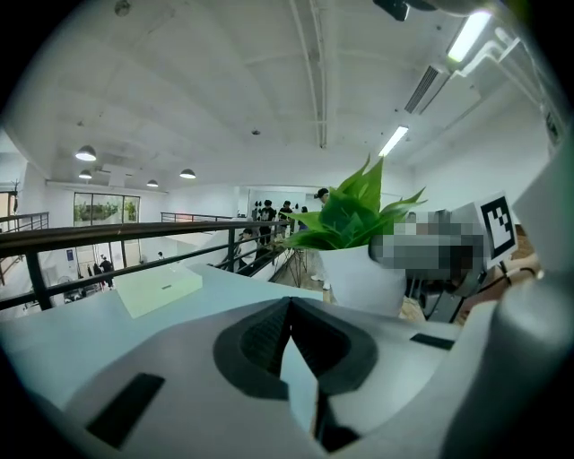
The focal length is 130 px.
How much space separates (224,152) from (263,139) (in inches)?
67.59

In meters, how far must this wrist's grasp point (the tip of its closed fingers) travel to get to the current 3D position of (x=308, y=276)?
2.81

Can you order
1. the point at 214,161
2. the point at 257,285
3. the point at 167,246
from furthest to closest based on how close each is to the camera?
the point at 167,246 → the point at 214,161 → the point at 257,285

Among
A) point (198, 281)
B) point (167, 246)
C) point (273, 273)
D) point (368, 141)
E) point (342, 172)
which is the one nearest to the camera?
point (198, 281)

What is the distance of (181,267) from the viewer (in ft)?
1.77

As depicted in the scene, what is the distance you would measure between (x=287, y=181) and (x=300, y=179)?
0.39 metres

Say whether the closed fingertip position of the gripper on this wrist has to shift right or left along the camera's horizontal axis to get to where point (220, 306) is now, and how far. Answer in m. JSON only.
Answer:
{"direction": "left", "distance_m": 0.249}

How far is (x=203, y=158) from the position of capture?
463.0cm

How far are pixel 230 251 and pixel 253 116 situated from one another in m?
3.38

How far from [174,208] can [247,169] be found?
4638mm

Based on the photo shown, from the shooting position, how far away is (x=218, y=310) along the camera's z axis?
0.40 metres

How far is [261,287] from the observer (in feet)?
2.03

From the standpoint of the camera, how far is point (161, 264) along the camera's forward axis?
0.60 metres

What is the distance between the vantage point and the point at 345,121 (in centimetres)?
243.9

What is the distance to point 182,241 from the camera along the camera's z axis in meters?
5.74

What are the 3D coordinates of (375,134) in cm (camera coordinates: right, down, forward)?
(218.8, -237.6, 258.1)

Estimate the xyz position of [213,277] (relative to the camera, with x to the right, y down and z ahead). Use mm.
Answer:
(-384, 244, 634)

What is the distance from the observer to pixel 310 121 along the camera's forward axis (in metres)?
2.49

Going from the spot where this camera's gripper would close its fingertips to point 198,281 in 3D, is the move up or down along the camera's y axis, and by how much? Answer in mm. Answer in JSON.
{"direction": "down", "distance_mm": 165}

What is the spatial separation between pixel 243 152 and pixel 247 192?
1609 millimetres

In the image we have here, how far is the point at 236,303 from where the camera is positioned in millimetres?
459

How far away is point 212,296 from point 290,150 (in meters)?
4.45

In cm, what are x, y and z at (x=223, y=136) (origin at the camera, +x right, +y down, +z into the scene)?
(-197.5, -295.7, 352.2)

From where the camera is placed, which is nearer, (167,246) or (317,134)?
(317,134)

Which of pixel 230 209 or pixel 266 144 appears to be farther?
pixel 230 209

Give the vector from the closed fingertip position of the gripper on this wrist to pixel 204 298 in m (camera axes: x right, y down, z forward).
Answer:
(-0.326, 0.210, 0.332)

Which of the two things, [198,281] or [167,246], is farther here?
[167,246]
